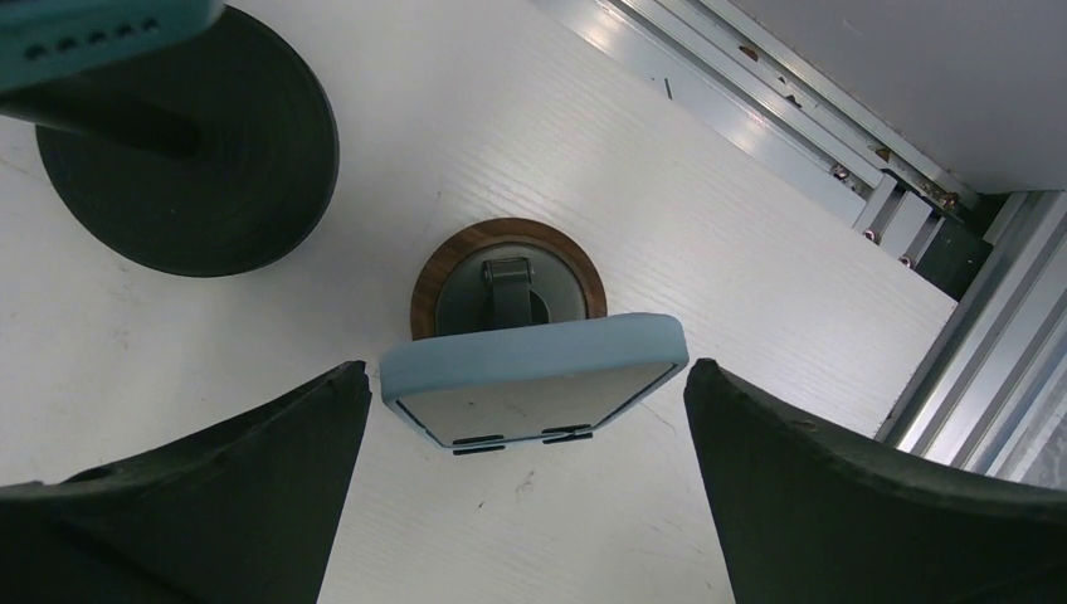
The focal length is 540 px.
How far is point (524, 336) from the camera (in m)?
0.123
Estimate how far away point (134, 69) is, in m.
0.214
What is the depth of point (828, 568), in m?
0.078
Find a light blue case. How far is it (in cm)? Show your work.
Location: (464, 383)
Endpoints: (385, 403), (684, 367)
Size in the image = √((684 − 385)² + (403 − 367)²) = 301 px
Actual size ≈ 7.3 cm
Distance from the camera = focal length × actual size / size in the image = 540 × 7.3 / 301 = 13.1 cm
